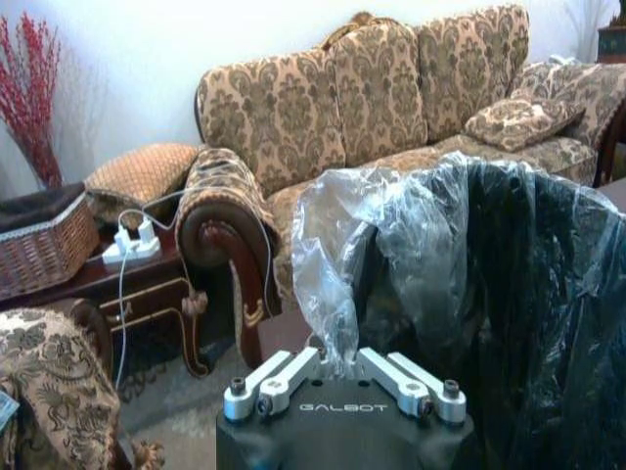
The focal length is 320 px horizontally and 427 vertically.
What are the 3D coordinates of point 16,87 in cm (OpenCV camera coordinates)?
(-138.8, -52.0, 146.7)

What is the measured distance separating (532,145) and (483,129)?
0.25 m

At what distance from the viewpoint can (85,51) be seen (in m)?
1.64

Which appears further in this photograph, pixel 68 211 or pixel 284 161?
pixel 284 161

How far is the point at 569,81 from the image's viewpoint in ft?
5.46

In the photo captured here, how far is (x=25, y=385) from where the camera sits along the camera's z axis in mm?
616

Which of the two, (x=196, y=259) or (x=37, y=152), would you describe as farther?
(x=37, y=152)

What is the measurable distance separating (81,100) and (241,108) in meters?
0.87

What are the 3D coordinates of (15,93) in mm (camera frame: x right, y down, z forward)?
(-1390, -499, 1465)

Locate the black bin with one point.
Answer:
(528, 313)

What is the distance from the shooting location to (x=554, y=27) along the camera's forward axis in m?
2.35

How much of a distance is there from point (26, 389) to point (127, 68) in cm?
148.7

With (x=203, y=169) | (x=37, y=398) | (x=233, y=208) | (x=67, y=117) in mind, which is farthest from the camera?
(x=67, y=117)

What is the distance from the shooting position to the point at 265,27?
1.83 m

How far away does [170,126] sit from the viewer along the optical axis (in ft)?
6.04

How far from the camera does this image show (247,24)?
5.907 ft

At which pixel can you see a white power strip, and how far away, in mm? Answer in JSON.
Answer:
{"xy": [132, 245], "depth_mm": 1253}

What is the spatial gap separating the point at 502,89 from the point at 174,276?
200.4cm

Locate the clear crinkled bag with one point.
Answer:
(342,245)

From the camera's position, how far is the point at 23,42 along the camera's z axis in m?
1.53
